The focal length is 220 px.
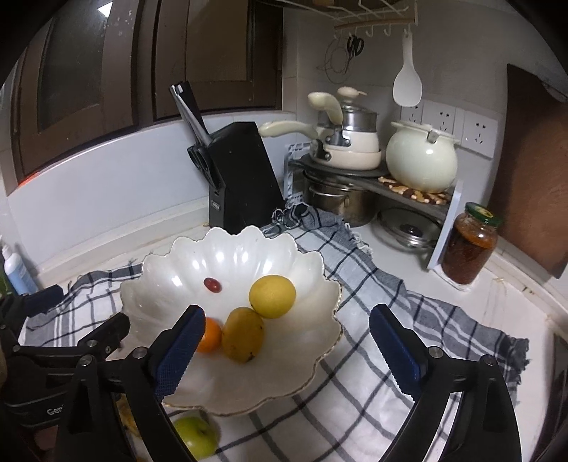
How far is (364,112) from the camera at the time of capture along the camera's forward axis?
0.386 metres

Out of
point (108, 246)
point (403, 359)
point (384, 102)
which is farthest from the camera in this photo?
point (384, 102)

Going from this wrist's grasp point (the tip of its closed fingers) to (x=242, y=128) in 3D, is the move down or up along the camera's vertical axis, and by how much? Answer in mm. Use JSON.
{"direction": "up", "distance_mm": 251}

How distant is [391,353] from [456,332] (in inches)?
11.10

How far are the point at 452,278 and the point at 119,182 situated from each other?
709 millimetres

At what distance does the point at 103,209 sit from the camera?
346 mm

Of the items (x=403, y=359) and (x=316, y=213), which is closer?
(x=403, y=359)

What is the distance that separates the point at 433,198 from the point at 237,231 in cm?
40.6

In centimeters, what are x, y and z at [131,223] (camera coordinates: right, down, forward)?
(-35.3, -4.9, 40.4)

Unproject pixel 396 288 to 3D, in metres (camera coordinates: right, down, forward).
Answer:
(0.174, 0.070, 0.314)

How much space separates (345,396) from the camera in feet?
0.648

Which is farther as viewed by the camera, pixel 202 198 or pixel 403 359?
pixel 202 198

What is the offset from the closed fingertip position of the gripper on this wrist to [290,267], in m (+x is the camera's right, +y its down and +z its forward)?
(0.004, -0.003, 0.197)

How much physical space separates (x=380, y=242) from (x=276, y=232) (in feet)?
0.766

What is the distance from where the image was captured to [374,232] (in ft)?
1.617

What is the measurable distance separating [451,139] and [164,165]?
1.928 ft

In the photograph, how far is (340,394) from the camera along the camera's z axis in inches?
7.86

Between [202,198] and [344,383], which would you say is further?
[202,198]

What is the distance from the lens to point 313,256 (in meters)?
0.300

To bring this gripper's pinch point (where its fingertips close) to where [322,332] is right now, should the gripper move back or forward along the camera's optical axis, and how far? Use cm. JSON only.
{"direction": "forward", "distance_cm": 9.8}

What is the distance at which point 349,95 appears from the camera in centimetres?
39.6

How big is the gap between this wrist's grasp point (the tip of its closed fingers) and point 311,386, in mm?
151

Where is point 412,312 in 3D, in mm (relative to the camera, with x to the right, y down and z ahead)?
(188, 102, 279)

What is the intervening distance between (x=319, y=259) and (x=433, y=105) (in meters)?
0.468

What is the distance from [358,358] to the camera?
237 millimetres

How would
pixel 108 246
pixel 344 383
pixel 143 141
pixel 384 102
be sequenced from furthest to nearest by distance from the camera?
pixel 384 102
pixel 108 246
pixel 143 141
pixel 344 383

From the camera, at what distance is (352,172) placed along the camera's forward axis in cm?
43.2
